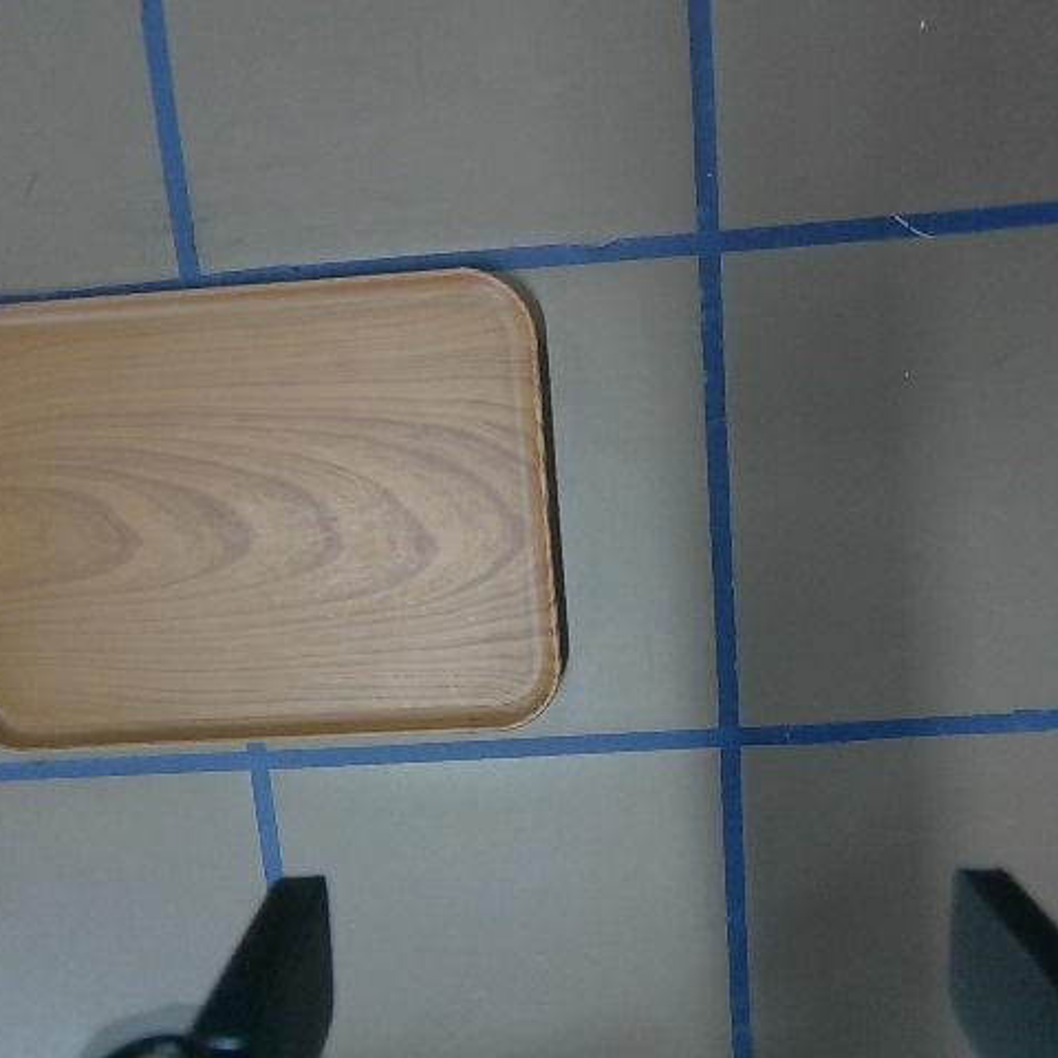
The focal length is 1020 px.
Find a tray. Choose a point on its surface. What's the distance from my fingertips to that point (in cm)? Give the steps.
Where the fingertips would meet: pixel (634, 899), depth ≈ 16.0 cm
Tray: pixel (243, 512), depth ≈ 50.5 cm
Forward = object depth - fingertip depth = 50.5 - 16.0 = 34.5 cm
Right of the fingertips ≈ -16.6 cm
Down from the fingertips ≈ -6.8 cm
Total distance = √(forward² + right² + down²) = √(34.5² + (-16.6)² + (-6.8)²) = 38.9 cm
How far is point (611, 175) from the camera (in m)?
0.464
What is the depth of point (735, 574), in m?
0.499
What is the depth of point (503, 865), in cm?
53.8
